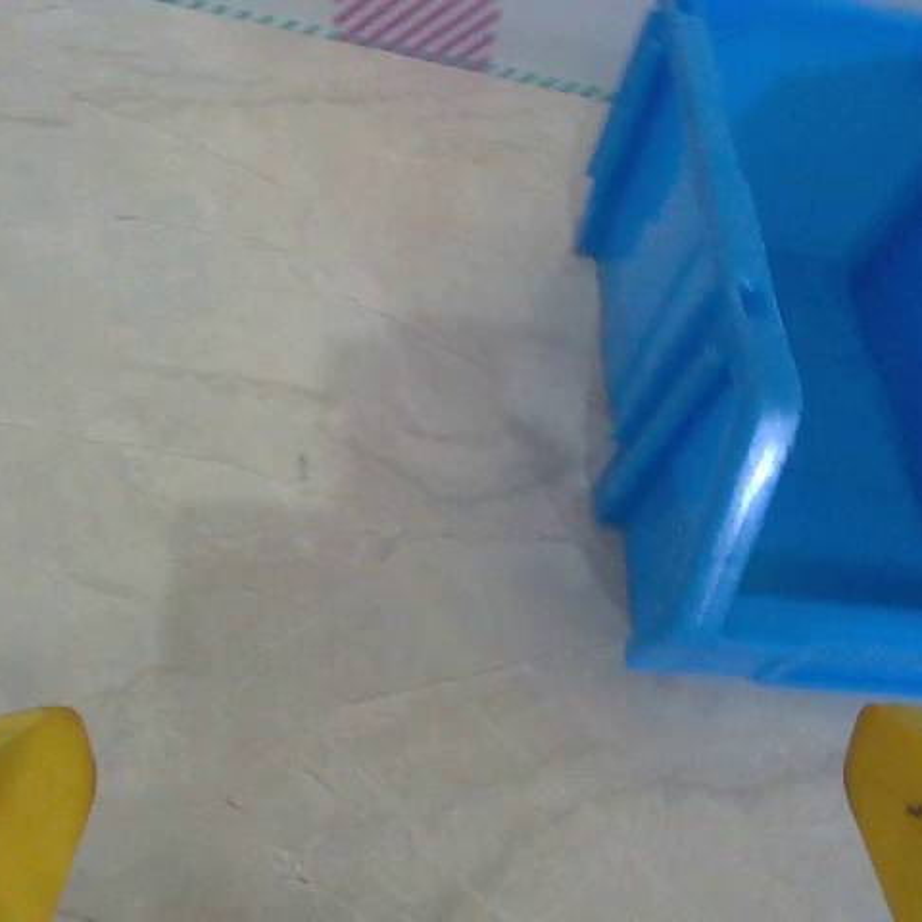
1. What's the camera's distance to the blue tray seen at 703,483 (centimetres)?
~19.7 centimeters
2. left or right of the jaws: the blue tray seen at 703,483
Right
